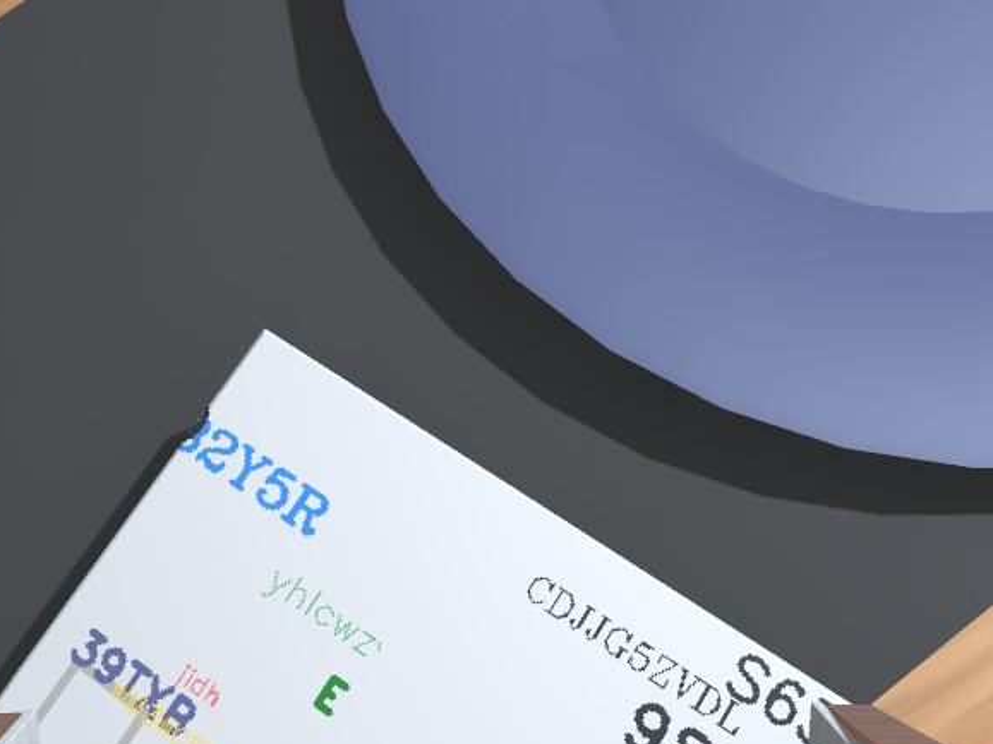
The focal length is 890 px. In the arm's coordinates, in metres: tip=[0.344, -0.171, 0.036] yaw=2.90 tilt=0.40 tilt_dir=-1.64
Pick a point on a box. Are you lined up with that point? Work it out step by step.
Box: pixel (390, 648)
Spot straight below the gripper: (437, 707)
Offset right in the picture: about -0.007 m
Offset up in the picture: about 0.009 m
Picture right, in the arm's axes = (cos(yaw), sin(yaw)) = (cos(2.90), sin(2.90)) = (-0.971, 0.239)
Picture up, in the arm's axes = (-sin(yaw), cos(yaw)) = (-0.239, -0.971)
Move = offset right * picture right + offset up * picture up = -0.007 * (-0.971, 0.239) + 0.009 * (-0.239, -0.971) = (0.005, -0.010) m
Target = tip + move = (0.344, -0.171) + (0.005, -0.010) = (0.349, -0.181) m
Distance to move = sqrt(0.005^2 + (-0.010)^2) = 0.011 m
Lined up (within 0.02 m)? 0.011 < 0.02, so yes
